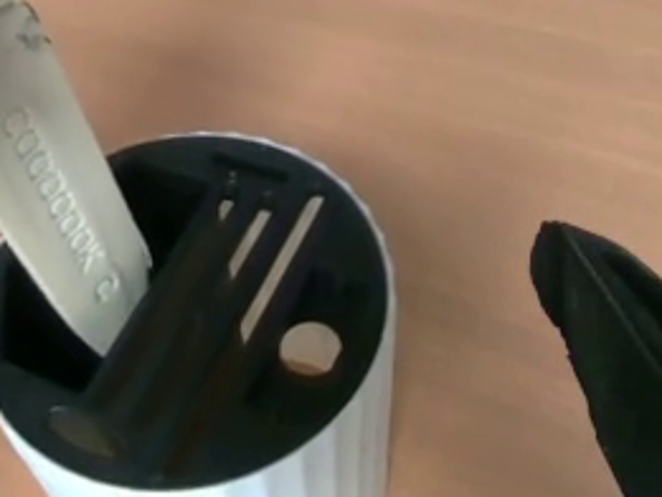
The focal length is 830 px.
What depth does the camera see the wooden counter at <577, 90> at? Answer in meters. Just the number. 0.618
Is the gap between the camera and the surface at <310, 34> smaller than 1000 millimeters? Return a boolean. True
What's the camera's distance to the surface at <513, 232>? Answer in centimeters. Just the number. 54.5
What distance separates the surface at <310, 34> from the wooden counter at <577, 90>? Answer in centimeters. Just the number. 20.4
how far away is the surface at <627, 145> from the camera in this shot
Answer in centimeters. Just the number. 58.4
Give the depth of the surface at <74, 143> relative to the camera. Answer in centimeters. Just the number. 26.2
